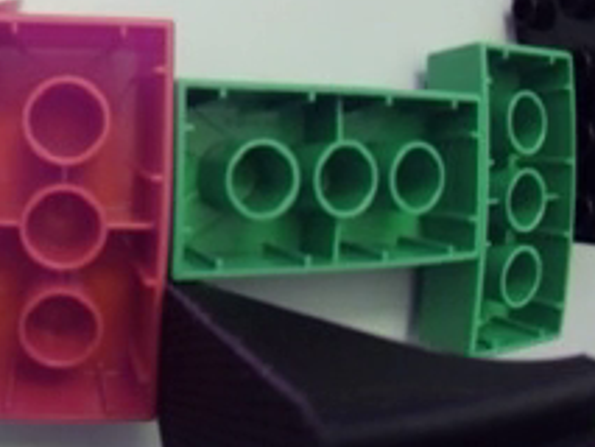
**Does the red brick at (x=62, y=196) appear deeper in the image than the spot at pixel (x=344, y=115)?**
no

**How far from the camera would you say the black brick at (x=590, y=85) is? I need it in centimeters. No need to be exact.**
Its depth is about 14 centimeters.

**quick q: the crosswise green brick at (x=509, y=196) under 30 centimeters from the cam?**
yes

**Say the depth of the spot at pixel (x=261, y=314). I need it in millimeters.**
It's roughly 84 millimeters from the lens.

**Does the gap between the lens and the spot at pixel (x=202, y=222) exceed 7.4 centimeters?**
yes

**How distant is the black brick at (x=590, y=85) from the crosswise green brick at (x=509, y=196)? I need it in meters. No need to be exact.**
Somewhere around 0.03 meters.

